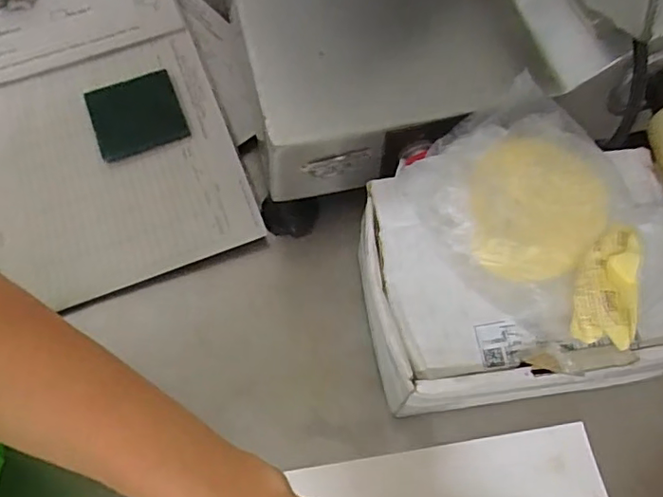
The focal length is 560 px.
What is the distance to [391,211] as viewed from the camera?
36.1 centimetres

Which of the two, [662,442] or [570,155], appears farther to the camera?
[662,442]

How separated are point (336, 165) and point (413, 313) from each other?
0.393ft

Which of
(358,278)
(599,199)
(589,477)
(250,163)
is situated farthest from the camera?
(250,163)

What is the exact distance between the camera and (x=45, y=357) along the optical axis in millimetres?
241

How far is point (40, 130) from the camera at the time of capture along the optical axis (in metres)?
0.48

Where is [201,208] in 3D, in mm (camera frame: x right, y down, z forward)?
(-104, -32, 444)

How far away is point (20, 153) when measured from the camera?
48.5 cm

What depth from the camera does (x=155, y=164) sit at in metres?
0.46

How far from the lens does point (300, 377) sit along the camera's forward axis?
0.41m

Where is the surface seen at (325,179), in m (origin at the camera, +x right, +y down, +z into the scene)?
(-0.004, -0.050, 0.404)

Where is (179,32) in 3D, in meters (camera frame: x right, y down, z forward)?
(-0.145, -0.206, 0.531)

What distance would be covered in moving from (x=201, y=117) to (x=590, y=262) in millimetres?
334

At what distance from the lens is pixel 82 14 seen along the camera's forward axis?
53.7 centimetres

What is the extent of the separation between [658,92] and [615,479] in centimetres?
27.2

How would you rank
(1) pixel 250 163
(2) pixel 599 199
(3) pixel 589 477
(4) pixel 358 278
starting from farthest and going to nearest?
1. (1) pixel 250 163
2. (4) pixel 358 278
3. (3) pixel 589 477
4. (2) pixel 599 199

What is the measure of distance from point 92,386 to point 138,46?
0.38m

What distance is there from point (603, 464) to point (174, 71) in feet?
1.53

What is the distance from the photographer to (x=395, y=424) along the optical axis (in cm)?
38.8

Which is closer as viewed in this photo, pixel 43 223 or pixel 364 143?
pixel 364 143

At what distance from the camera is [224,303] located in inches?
17.01

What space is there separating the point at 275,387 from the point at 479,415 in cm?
14.6

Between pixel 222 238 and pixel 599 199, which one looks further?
pixel 222 238
